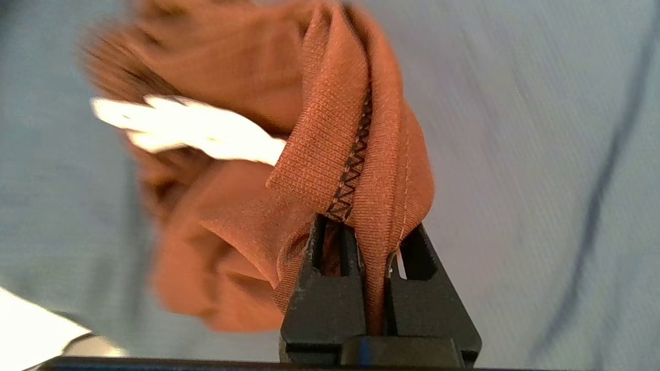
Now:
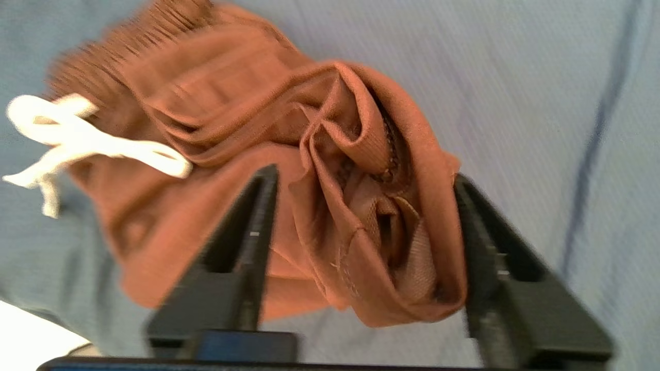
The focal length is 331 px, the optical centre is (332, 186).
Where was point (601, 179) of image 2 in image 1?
[611, 205]
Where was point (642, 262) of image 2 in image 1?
[644, 284]
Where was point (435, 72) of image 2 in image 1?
[461, 91]
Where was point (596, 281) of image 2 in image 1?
[601, 302]
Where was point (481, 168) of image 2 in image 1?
[501, 189]
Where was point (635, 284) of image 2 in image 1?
[636, 305]
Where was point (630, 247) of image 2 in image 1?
[634, 270]
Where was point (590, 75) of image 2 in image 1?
[606, 102]
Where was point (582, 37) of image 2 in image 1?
[601, 63]
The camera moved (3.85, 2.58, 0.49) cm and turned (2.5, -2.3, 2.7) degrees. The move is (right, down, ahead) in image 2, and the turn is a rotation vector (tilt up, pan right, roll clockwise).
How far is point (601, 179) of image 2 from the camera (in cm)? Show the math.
Match in image 1: (611, 205)
Lens distortion: small
Corrected for the turn = (611, 205) rotated by (-2.5, 2.3, -2.7) degrees = (636, 206)
Parallax in x = 636 - 601 = 35 px
Pixels from centre = 636 - 332 = 304 px
Depth = (focal length · move right - pixels from centre · move ahead) / parallax = (331 · 3.85 - 304 · 0.49) / 35 = (1274.35 - 148.96) / 35 = 1125.39 / 35 = 32.2 cm
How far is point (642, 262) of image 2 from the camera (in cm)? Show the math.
Match in image 1: (644, 284)
Lens distortion: small
Corrected for the turn = (644, 284) rotated by (-2.5, 2.3, -2.7) degrees = (680, 288)
Parallax in x = 680 - 642 = 38 px
Pixels from centre = 680 - 332 = 348 px
Depth = (focal length · move right - pixels from centre · move ahead) / parallax = (331 · 3.85 - 348 · 0.49) / 38 = (1274.35 - 170.52) / 38 = 1103.83 / 38 = 29.0 cm
